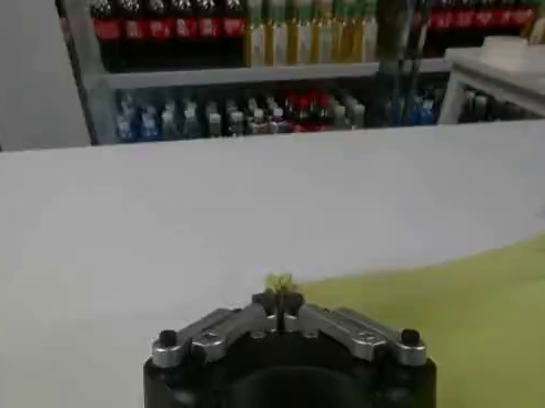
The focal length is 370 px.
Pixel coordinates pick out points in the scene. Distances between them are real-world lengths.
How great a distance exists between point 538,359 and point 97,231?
1.115ft

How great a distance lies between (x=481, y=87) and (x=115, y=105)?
3.694ft

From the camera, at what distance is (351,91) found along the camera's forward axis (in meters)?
1.422

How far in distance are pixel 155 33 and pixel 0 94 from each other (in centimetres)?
101.0

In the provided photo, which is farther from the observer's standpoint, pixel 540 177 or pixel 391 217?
pixel 540 177

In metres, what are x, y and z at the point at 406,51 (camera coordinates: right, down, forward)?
(0.405, -0.462, 1.130)

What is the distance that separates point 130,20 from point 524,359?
1159 millimetres

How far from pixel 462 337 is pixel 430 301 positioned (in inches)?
1.24

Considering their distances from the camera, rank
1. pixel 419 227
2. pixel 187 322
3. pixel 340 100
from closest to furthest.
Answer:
pixel 187 322
pixel 419 227
pixel 340 100

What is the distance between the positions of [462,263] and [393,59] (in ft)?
3.372

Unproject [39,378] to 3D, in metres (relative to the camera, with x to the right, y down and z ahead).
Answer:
(-0.135, 0.101, 0.203)

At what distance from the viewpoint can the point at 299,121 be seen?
4.141 feet

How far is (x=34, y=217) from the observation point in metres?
0.339

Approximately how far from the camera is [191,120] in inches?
46.86

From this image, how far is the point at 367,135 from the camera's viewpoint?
51.7cm

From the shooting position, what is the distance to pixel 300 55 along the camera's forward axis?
117.2 centimetres

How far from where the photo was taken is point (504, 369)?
217 mm

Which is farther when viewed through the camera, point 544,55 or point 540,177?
point 544,55

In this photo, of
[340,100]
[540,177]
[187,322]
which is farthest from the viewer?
[340,100]

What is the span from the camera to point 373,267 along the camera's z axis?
11.38 inches

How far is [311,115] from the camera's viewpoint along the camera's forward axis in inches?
49.72

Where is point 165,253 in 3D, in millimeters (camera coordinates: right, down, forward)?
(-89, 41, 300)

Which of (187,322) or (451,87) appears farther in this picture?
(451,87)
